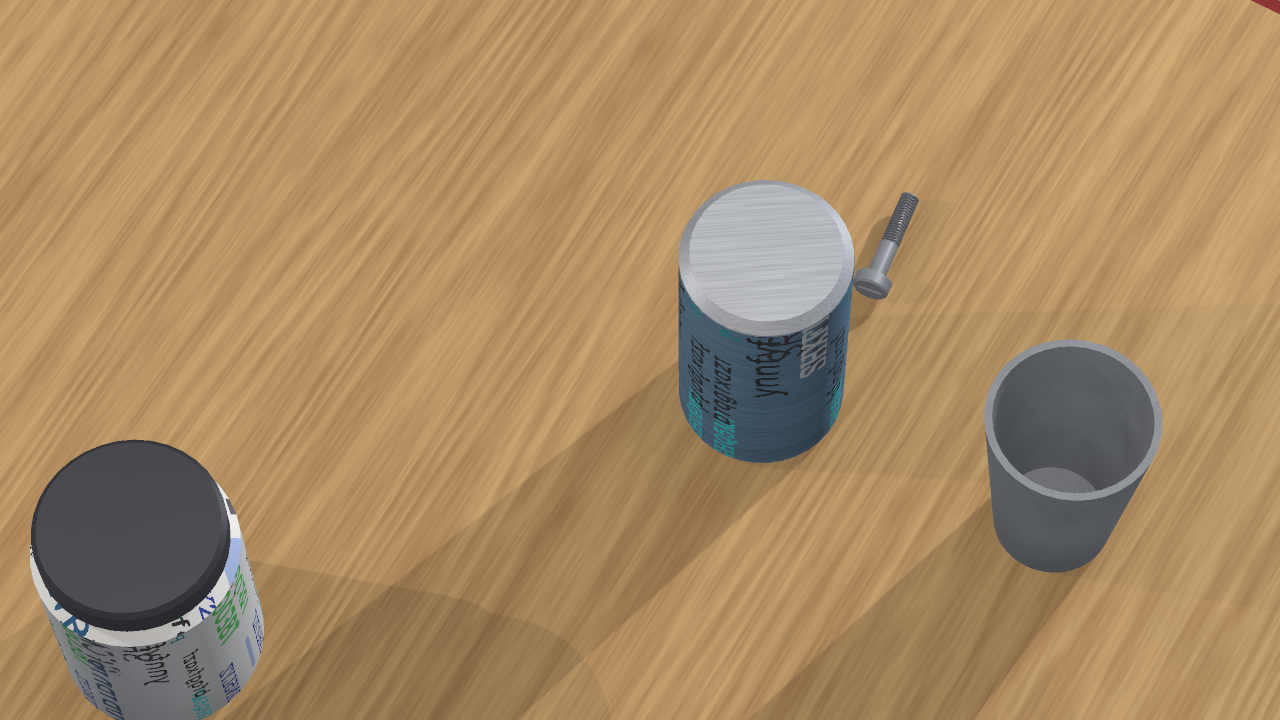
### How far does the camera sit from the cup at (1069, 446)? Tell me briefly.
Close to 4.9ft.

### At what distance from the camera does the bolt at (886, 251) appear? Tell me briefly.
Close to 5.1ft.

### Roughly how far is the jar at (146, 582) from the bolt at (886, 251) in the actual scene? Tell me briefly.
Looks like 1.1ft.

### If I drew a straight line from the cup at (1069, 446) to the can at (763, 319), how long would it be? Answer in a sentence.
It comes to 0.5ft.

